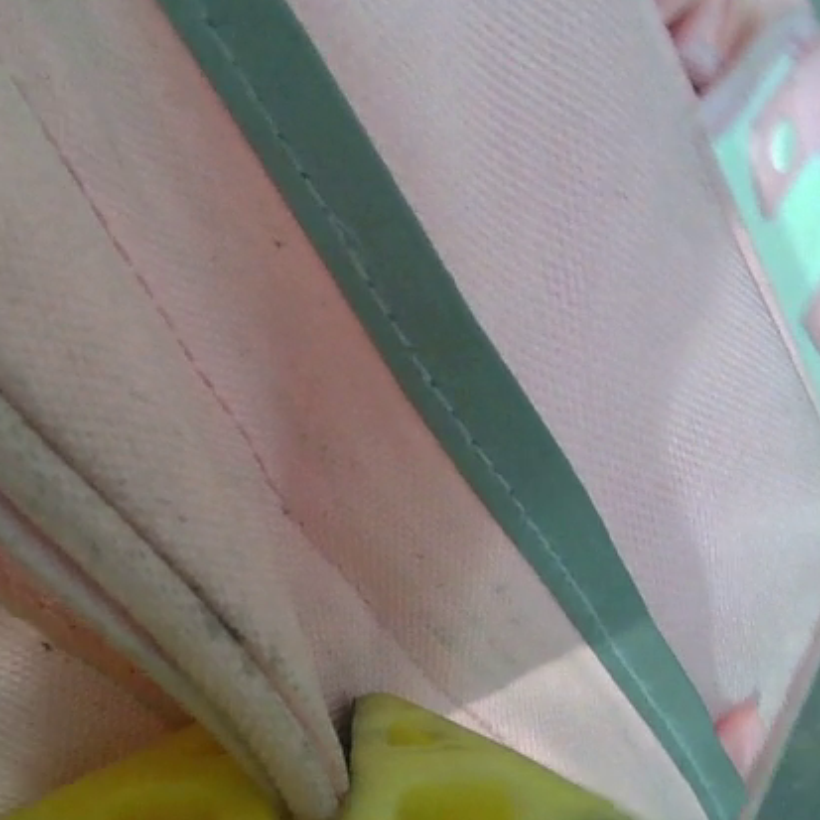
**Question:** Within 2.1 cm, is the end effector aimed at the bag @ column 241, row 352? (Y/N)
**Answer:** N.

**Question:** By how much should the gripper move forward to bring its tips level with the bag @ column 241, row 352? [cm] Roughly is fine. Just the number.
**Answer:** 1

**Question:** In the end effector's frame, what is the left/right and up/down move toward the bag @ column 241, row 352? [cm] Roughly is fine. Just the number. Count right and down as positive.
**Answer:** (-1, -4)

